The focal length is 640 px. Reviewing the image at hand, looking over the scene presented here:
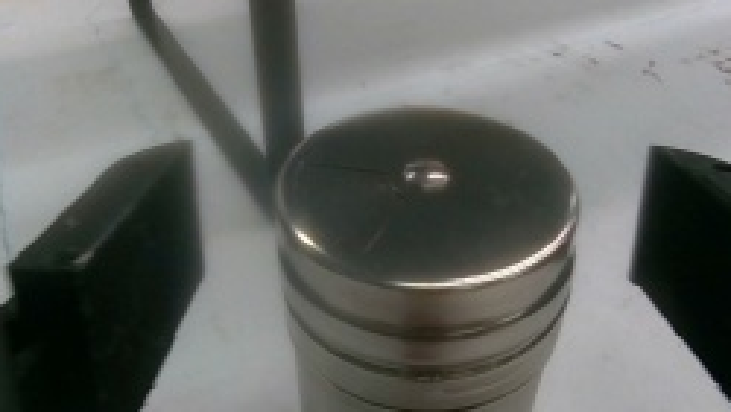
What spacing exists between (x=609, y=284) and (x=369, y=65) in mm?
149

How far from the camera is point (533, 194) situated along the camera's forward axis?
81mm

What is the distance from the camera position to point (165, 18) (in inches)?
12.80

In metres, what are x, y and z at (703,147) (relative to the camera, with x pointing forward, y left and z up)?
(0.233, -0.124, 0.022)

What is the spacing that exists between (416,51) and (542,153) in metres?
0.216

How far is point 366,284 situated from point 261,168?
0.508 ft

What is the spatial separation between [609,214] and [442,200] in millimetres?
140

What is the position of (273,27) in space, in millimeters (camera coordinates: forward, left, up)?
(153, 23, 44)

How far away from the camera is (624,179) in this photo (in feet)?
0.715

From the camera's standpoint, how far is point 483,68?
0.281 metres

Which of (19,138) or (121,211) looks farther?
(19,138)

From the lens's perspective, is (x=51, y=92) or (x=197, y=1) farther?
(x=197, y=1)

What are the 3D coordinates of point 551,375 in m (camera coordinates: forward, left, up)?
(0.158, -0.045, -0.041)

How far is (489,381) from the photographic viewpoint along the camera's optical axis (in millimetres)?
81

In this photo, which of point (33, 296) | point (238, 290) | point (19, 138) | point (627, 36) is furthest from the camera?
point (627, 36)

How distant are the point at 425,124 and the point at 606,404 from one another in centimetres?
9.4

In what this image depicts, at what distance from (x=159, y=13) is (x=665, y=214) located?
11.92 inches

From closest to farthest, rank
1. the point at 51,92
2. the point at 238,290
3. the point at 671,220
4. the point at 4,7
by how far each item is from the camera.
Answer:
the point at 671,220 → the point at 238,290 → the point at 51,92 → the point at 4,7

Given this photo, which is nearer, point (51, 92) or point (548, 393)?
point (548, 393)

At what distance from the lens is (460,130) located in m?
0.092

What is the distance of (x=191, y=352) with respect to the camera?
0.162 m

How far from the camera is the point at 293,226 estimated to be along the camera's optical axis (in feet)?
0.258

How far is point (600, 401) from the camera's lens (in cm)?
15.2
